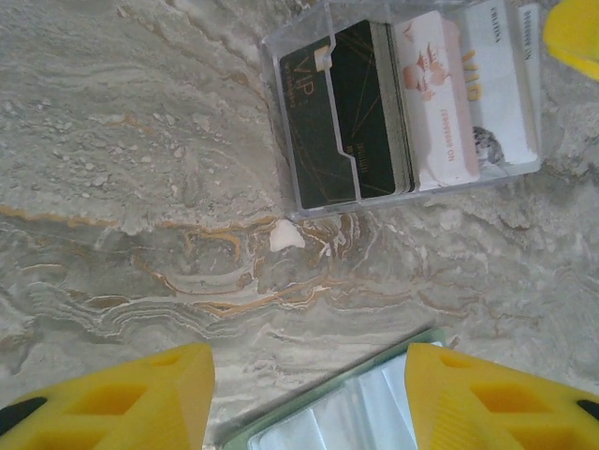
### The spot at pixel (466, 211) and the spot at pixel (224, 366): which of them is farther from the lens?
spot at pixel (466, 211)

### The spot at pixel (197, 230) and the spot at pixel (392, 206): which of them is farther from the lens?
spot at pixel (392, 206)

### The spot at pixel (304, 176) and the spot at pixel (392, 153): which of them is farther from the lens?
spot at pixel (304, 176)

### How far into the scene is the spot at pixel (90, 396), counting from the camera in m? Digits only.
0.067

